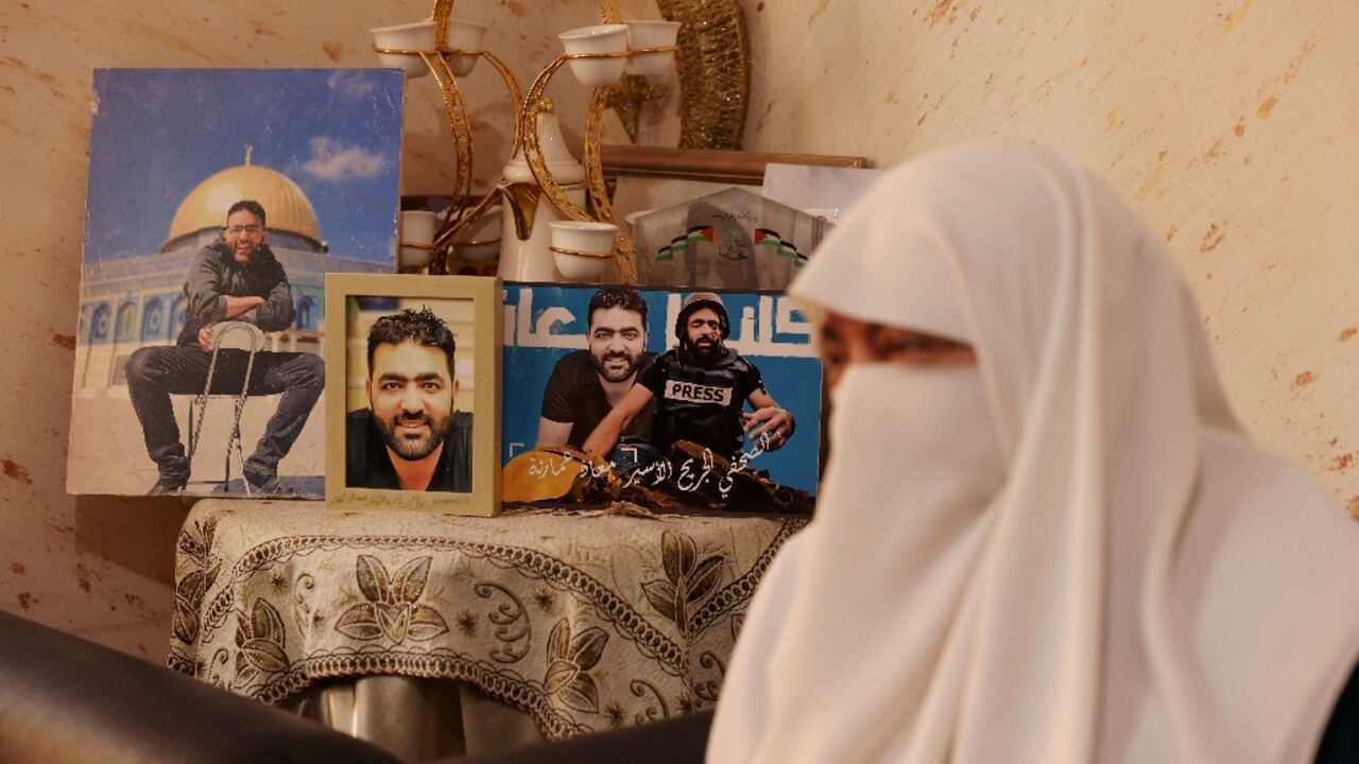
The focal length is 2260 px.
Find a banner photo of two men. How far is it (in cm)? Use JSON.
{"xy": [658, 400], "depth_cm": 252.6}
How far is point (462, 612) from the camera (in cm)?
233.7
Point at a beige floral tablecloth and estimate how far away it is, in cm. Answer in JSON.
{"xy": [469, 604], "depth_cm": 234.1}
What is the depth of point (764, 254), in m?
2.66
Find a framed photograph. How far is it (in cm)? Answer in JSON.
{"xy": [222, 270], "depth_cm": 262.8}
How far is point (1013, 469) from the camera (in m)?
1.66
